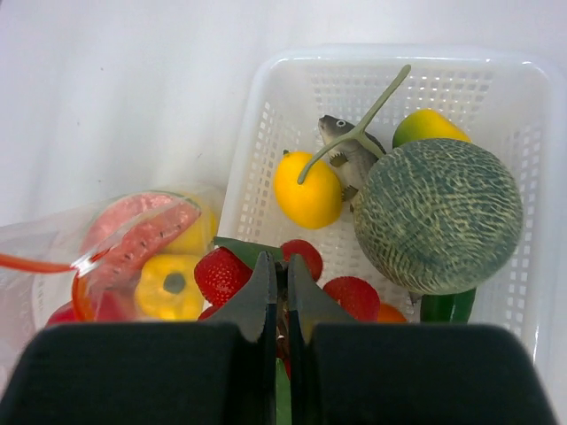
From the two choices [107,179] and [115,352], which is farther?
[107,179]

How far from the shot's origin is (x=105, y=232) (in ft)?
1.06

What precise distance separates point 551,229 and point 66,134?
1.985ft

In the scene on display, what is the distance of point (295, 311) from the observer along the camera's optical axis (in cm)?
8.5

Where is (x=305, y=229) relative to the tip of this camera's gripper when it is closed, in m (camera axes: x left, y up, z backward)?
(-0.022, 0.004, -0.246)

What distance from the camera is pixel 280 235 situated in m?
0.38

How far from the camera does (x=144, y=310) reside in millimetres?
331

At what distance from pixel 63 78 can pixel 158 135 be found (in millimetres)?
212

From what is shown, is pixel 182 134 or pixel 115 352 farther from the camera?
pixel 182 134

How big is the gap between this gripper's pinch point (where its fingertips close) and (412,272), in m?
0.12

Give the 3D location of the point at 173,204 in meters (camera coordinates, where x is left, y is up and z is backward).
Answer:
(0.108, 0.011, -0.329)

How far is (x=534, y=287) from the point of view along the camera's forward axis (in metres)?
0.25

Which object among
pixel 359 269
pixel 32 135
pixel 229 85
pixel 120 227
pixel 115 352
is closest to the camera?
pixel 115 352

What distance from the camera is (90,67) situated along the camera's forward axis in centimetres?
52.5

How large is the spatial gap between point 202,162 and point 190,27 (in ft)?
0.67

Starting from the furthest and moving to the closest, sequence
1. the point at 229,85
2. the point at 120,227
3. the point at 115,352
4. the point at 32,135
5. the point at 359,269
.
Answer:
the point at 32,135 → the point at 229,85 → the point at 359,269 → the point at 120,227 → the point at 115,352

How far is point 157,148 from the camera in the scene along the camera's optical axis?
471 mm

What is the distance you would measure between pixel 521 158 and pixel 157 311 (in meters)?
0.36

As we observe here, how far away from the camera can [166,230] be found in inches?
13.07

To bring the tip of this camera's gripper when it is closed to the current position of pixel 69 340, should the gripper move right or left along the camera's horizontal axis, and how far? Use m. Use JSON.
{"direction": "left", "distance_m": 0.019}

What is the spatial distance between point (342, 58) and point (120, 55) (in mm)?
377

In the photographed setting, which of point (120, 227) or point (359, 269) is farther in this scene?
point (359, 269)

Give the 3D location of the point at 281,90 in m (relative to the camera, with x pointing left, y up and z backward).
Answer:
(0.006, 0.124, -0.341)

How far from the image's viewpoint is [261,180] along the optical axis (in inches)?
13.43

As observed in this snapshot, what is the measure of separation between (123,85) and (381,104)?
380 mm

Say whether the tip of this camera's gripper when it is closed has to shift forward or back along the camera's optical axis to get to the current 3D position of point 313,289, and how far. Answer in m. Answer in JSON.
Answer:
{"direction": "back", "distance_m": 0.049}

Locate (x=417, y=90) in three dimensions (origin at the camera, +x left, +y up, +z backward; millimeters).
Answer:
(-122, 118, -323)
